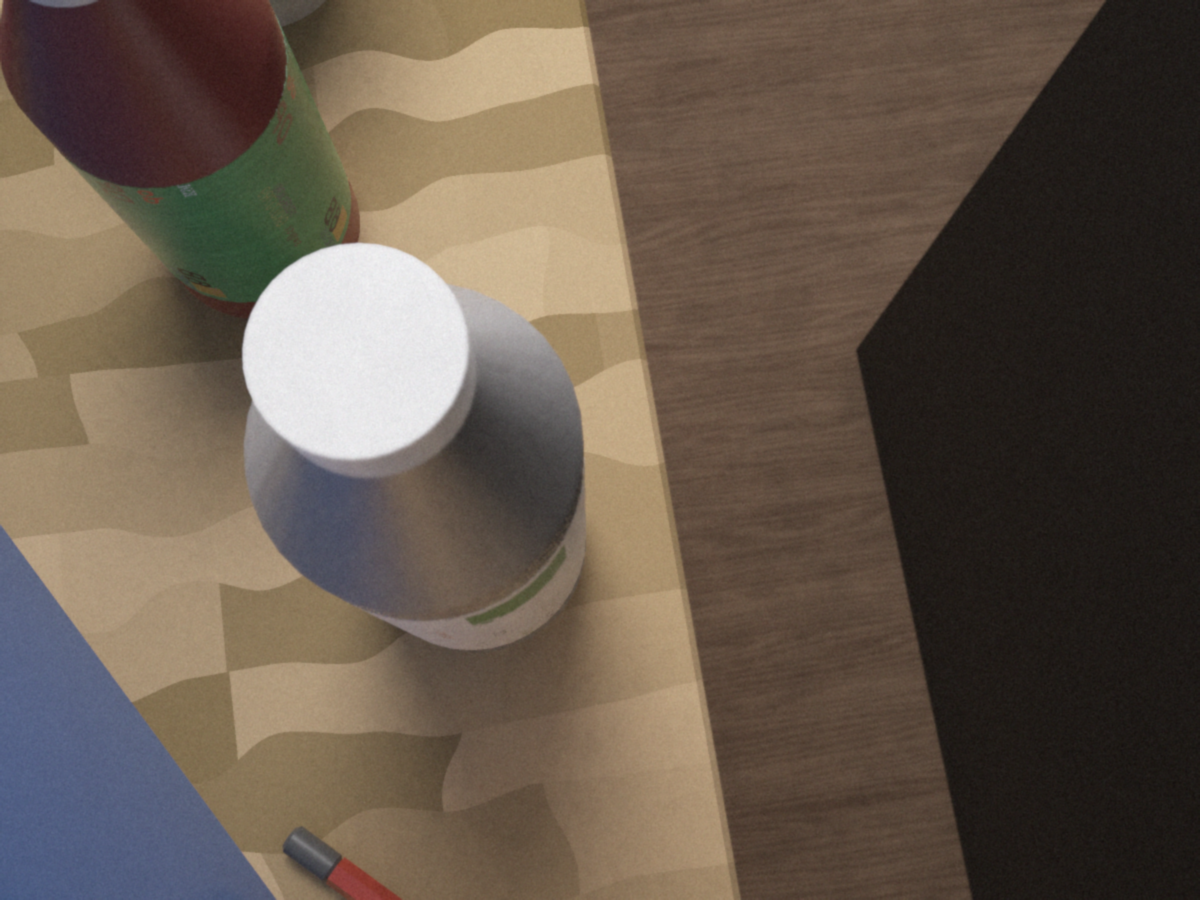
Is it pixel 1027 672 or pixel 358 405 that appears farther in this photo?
pixel 1027 672

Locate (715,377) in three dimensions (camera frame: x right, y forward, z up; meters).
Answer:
(0.119, 1.278, 0.075)

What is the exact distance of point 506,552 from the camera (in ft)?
0.688

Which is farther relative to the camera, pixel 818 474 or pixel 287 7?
pixel 818 474

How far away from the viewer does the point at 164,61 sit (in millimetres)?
245

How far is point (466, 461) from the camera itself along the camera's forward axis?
0.189 meters

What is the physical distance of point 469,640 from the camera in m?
0.291

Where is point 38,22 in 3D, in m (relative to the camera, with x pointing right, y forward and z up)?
(-0.107, 0.236, 0.081)

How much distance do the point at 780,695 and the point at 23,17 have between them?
106.4cm

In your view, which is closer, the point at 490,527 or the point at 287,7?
the point at 490,527

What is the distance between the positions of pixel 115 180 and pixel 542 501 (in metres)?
0.132

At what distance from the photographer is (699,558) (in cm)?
123.8

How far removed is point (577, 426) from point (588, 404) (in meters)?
0.137

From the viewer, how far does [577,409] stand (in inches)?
8.70

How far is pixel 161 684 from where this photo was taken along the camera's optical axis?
1.110ft

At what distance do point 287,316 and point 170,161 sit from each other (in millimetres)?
115

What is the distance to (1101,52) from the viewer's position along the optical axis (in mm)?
676

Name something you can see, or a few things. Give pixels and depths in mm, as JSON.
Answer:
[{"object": "bottle", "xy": [388, 407], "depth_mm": 164}]
